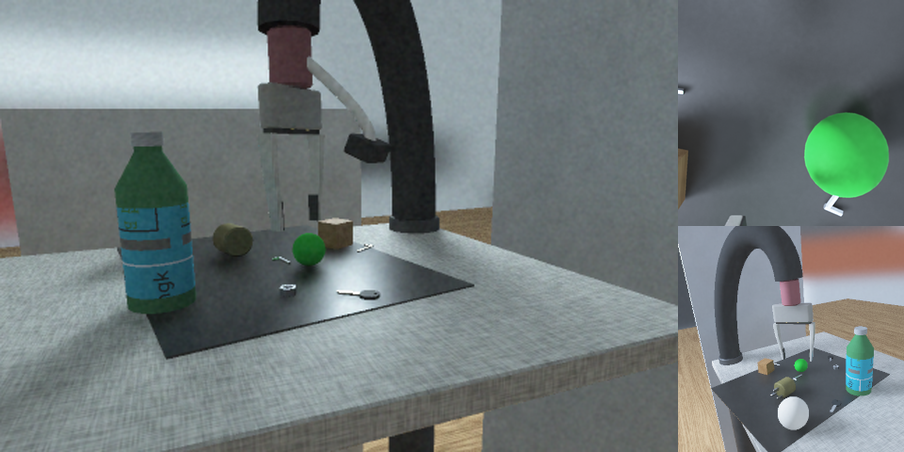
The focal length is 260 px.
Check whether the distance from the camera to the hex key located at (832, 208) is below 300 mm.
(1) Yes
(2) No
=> (1) Yes
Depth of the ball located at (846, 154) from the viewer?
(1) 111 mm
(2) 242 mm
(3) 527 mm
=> (1) 111 mm
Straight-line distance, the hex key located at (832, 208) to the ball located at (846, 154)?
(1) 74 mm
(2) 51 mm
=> (1) 74 mm
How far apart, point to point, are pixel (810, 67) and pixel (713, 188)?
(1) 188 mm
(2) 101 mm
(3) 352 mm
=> (2) 101 mm
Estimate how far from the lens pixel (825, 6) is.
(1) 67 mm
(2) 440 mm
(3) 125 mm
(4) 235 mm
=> (3) 125 mm
